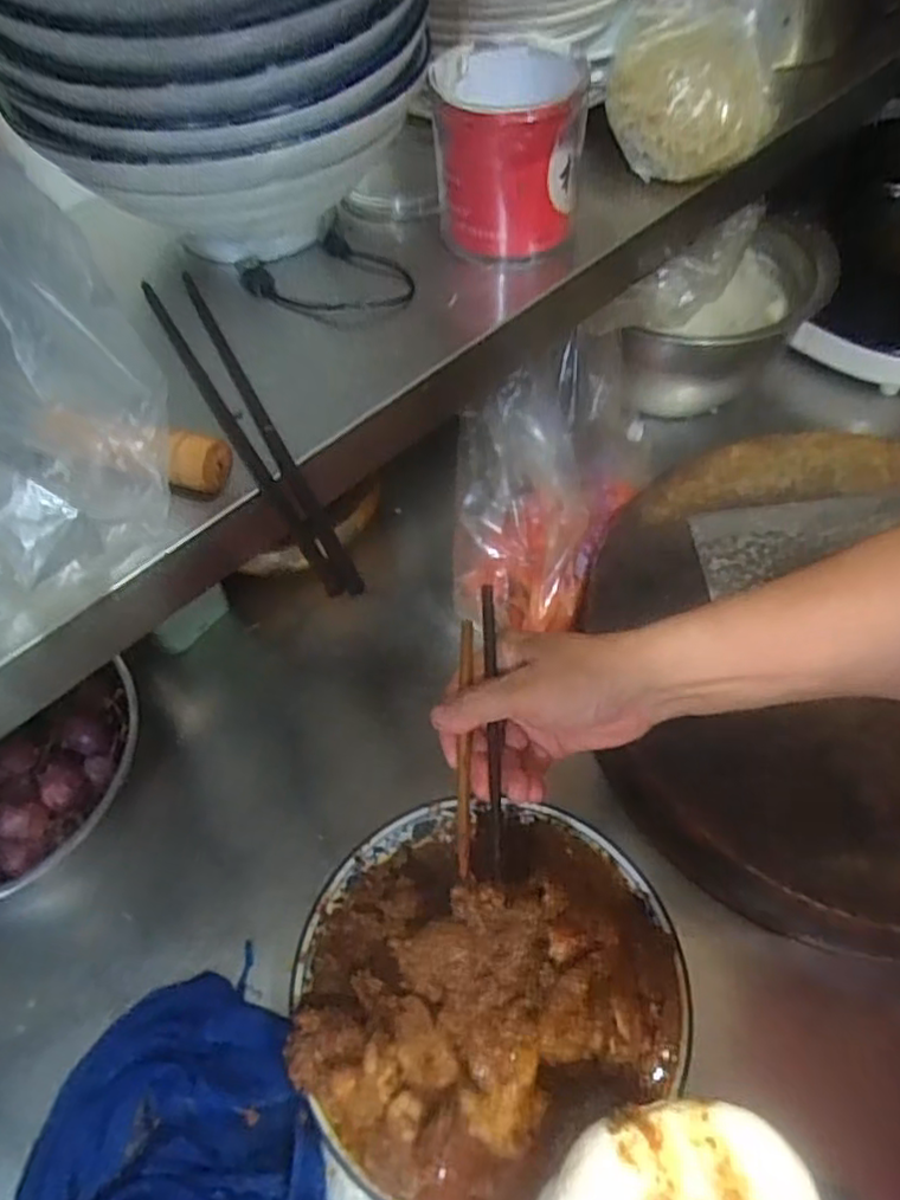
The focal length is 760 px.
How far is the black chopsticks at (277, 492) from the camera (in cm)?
36.7
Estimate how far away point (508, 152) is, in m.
0.393
